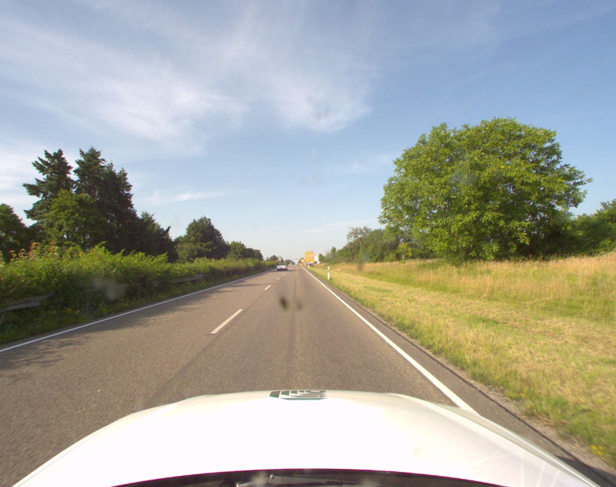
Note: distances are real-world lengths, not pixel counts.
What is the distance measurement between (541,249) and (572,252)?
6.11 ft

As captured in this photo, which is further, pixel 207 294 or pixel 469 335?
pixel 207 294

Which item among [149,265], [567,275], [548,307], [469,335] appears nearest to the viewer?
[469,335]

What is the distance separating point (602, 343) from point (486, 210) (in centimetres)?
1748

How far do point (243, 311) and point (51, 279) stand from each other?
5.34 m

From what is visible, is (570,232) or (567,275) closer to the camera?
(567,275)

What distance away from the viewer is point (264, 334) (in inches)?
283

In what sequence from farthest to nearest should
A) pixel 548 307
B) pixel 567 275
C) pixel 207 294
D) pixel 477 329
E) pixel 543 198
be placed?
pixel 543 198 → pixel 207 294 → pixel 567 275 → pixel 548 307 → pixel 477 329

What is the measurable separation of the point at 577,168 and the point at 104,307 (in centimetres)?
2626

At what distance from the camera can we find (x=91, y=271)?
1123cm

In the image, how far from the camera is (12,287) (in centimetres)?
739

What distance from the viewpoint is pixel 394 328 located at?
26.4ft

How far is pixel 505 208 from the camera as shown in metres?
23.6

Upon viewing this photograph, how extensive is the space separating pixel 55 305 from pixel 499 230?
25.4 m

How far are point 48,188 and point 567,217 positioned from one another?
162ft

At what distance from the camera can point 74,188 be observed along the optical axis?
4321cm

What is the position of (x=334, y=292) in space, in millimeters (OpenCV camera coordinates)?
(1267, 2463, 17179)

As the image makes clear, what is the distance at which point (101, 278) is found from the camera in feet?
35.3

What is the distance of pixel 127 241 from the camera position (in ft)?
169

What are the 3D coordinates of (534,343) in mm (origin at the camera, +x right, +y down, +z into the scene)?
(4212, 1854, 6526)

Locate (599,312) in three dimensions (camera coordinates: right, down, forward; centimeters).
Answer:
(702, 165, 854)

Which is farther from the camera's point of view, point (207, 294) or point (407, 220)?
point (407, 220)

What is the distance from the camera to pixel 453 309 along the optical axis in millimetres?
11093
